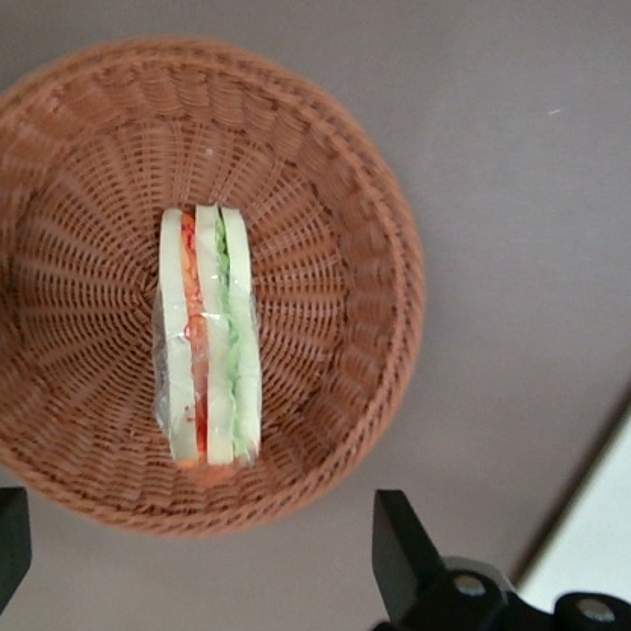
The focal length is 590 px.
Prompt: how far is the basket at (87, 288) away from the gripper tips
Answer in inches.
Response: 9.6

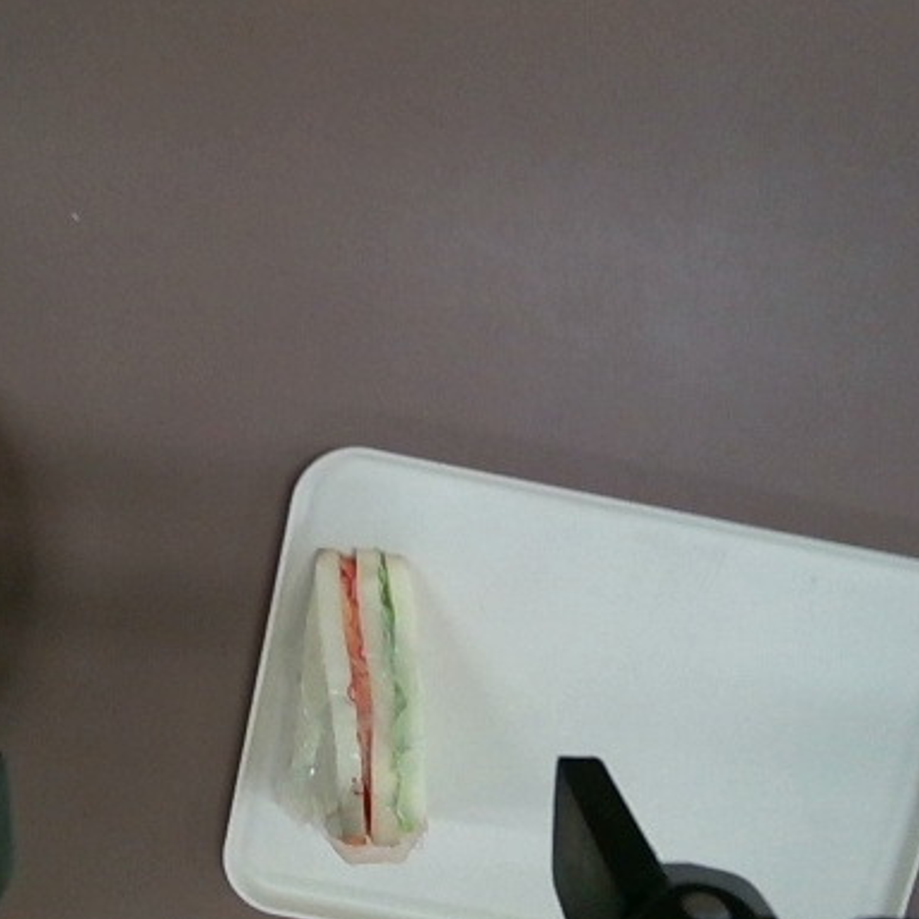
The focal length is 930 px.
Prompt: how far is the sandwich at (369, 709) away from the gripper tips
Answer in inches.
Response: 11.0

